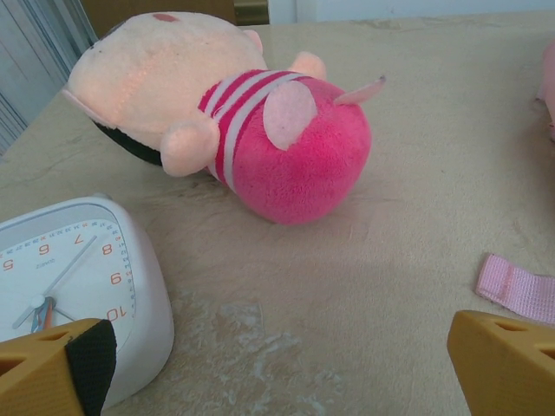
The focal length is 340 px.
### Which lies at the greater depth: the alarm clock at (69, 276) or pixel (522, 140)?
Pixel (522, 140)

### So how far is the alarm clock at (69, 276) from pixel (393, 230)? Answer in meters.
0.166 meters

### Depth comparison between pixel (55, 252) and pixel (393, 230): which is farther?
Pixel (393, 230)

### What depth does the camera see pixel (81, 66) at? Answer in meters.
0.187 meters

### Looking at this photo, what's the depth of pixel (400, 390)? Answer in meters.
0.142 meters

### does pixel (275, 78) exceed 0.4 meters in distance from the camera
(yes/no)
No

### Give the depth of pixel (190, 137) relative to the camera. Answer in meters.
0.155 meters

